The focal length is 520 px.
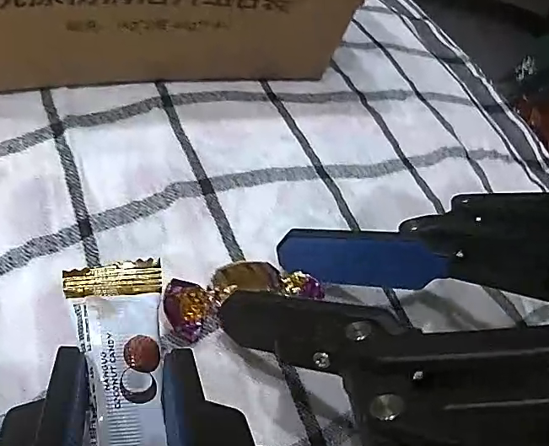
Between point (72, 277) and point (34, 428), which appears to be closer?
point (34, 428)

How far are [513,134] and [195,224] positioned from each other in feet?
0.875

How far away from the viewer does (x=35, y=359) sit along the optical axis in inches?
5.56

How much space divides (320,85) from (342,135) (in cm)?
4.1

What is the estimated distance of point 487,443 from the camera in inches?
3.37

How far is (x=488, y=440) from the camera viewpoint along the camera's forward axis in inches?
3.39

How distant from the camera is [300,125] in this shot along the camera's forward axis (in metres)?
0.258

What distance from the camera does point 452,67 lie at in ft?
1.243

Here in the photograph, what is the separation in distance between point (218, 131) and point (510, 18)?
11.692 ft

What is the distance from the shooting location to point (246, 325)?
14.8 cm

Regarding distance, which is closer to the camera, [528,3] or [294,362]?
[294,362]

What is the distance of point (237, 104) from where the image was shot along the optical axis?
0.251m

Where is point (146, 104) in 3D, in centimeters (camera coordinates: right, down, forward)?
(-5.7, -5.5, 22.8)

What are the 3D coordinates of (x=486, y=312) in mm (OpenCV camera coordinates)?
(101, 40, 227)

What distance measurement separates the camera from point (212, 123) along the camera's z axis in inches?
9.27

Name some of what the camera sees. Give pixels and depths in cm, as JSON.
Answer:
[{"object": "white candy packet", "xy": [122, 385], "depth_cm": 11.6}]

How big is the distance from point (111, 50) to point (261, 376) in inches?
5.86

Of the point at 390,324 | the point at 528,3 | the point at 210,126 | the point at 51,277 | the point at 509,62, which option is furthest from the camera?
the point at 528,3
